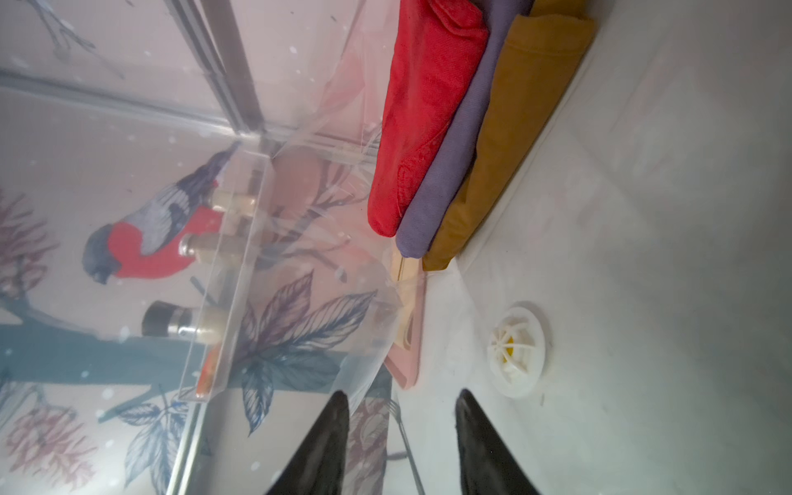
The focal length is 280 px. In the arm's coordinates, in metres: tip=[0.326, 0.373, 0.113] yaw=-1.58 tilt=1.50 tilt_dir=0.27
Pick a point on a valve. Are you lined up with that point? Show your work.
Valve: pixel (516, 349)
Going straight down, the gripper lands at: (648, 433)
Error right in the picture ≈ -0.060 m
Error up in the picture ≈ 0.064 m
Picture right, in the arm's axes = (cos(yaw), sin(yaw)) = (cos(-1.58), sin(-1.58)) = (-0.009, -1.000)
Picture up, in the arm's axes = (-sin(yaw), cos(yaw)) = (1.000, -0.009)
Move = error right * picture right + error up * picture up = -0.060 * (-0.009, -1.000) + 0.064 * (1.000, -0.009) = (0.065, 0.059) m
Target = tip + move = (0.326, 0.373) + (0.065, 0.059) = (0.391, 0.432) m
Length of the move = sqrt(0.065^2 + 0.059^2) = 0.088 m
Lined up (within 0.02 m)? 0.088 >= 0.02, so no
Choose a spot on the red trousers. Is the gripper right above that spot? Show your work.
Red trousers: pixel (419, 108)
Going straight down, the gripper lands at: (648, 433)
Error right in the picture ≈ 0.022 m (as if seen from straight overhead; perspective puts the point's pixel left of the landing spot)
Error up in the picture ≈ 0.217 m
Picture right, in the arm's axes = (cos(yaw), sin(yaw)) = (cos(-1.58), sin(-1.58)) = (-0.009, -1.000)
Picture up, in the arm's axes = (-sin(yaw), cos(yaw)) = (1.000, -0.009)
Move = error right * picture right + error up * picture up = 0.022 * (-0.009, -1.000) + 0.217 * (1.000, -0.009) = (0.217, -0.024) m
Target = tip + move = (0.326, 0.373) + (0.217, -0.024) = (0.543, 0.349) m
Length of the move = sqrt(0.217^2 + (-0.024)^2) = 0.218 m
Lined up (within 0.02 m)? 0.218 >= 0.02, so no
